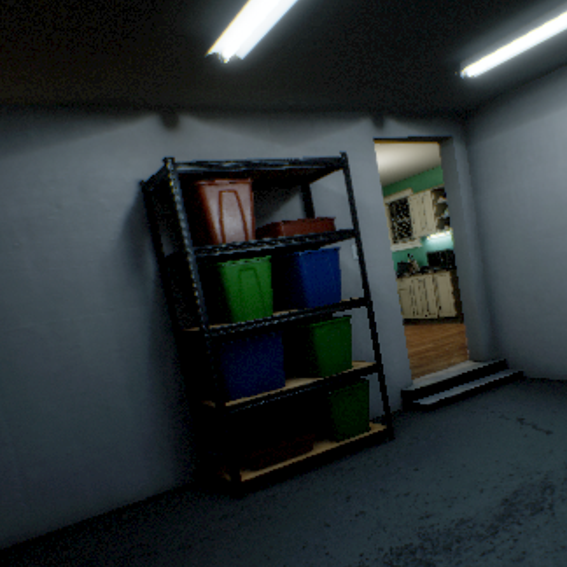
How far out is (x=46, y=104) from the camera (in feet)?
12.0

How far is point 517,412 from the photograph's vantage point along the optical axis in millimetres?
3842

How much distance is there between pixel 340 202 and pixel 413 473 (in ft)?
7.45

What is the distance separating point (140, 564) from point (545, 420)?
263 centimetres

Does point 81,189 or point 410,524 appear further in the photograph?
point 81,189

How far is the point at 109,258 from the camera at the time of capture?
3.75 meters

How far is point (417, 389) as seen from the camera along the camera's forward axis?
14.9 feet

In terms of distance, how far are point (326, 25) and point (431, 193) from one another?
20.4 ft

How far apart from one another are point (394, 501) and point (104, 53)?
2.68 metres

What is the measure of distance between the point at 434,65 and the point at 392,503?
283cm

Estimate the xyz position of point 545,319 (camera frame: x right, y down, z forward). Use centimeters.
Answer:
(228, 31, 458)

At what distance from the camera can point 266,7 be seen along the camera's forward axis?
8.51ft

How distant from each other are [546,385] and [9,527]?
3961 millimetres

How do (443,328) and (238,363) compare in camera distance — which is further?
(443,328)

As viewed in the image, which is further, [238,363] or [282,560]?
[238,363]

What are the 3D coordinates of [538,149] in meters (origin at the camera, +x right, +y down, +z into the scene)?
(2.10, -1.08, 4.46)

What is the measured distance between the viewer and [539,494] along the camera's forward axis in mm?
2466

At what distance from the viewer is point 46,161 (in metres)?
3.66

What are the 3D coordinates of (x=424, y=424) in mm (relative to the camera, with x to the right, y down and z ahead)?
(1073, 1068, 4024)

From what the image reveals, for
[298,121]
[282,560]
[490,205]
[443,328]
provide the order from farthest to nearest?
[443,328] > [490,205] > [298,121] > [282,560]

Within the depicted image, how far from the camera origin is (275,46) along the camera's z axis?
3.23m

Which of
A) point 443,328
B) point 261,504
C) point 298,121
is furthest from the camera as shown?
point 443,328

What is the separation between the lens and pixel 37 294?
3.56 m
